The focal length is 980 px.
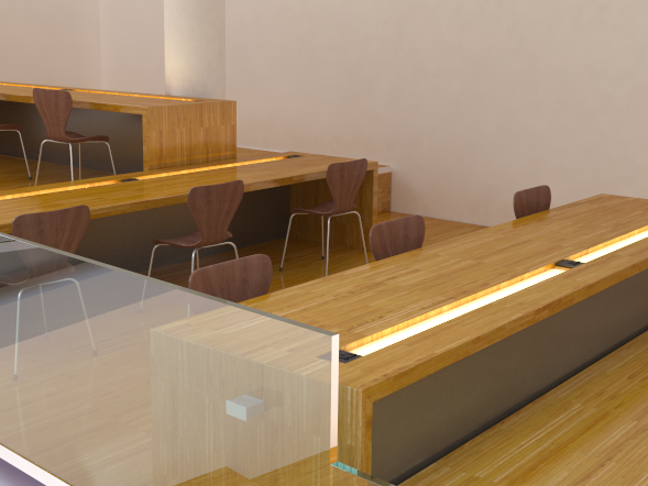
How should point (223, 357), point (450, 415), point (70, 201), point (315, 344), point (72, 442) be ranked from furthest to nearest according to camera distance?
point (70, 201) > point (72, 442) > point (450, 415) > point (223, 357) > point (315, 344)

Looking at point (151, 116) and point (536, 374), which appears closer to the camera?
point (536, 374)

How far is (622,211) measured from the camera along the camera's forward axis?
4.76 m

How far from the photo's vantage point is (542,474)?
2656 mm

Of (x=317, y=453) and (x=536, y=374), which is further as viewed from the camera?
(x=536, y=374)

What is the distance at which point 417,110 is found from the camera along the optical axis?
762 cm

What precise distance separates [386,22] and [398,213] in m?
1.53

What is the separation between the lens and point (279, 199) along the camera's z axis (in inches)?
268

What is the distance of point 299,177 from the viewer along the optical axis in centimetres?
581

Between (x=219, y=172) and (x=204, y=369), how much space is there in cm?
333

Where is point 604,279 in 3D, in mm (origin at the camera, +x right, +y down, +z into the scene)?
(1012, 132, 3504)

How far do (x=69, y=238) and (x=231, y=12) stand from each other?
4.93 metres

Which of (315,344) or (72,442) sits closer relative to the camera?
(315,344)

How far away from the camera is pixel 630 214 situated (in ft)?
15.3

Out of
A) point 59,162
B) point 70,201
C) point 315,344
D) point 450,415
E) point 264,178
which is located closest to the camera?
point 315,344

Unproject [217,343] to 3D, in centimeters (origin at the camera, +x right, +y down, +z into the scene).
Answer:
(-28, 26, 257)

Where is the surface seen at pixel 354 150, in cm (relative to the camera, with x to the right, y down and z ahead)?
(26, -77, 808)

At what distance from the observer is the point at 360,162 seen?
583 centimetres

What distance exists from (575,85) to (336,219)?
193cm

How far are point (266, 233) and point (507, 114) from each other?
6.54 ft

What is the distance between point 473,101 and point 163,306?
16.4ft

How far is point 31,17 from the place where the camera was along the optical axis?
927 cm

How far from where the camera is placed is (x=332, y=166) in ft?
18.5
